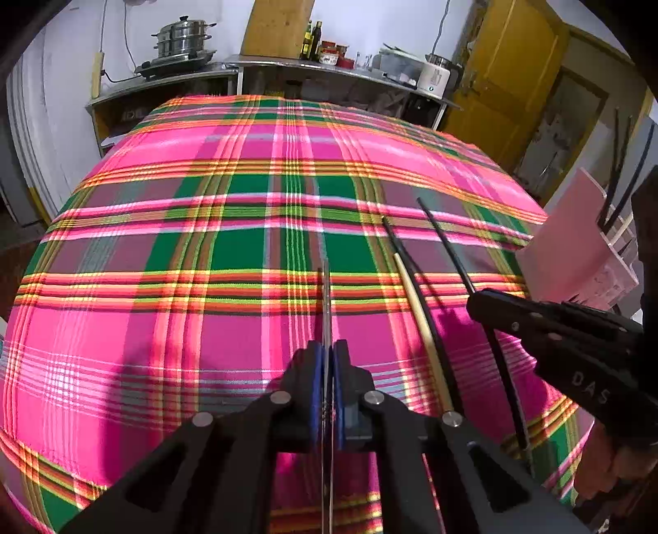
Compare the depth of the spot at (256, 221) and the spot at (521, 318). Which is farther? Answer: spot at (256, 221)
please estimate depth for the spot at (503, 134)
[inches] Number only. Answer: 47.5
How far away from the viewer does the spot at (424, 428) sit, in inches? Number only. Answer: 2.6
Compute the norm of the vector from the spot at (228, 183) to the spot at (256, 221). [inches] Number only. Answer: 2.3
